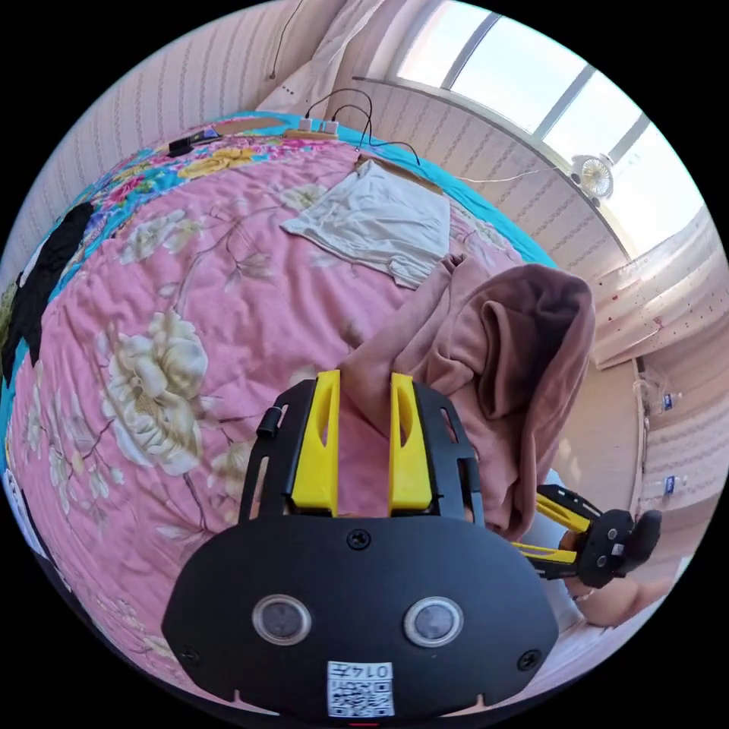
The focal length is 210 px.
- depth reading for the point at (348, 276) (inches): 10.4
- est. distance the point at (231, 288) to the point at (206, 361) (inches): 3.7
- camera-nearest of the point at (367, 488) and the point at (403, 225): point at (367, 488)
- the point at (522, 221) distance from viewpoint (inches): 34.0
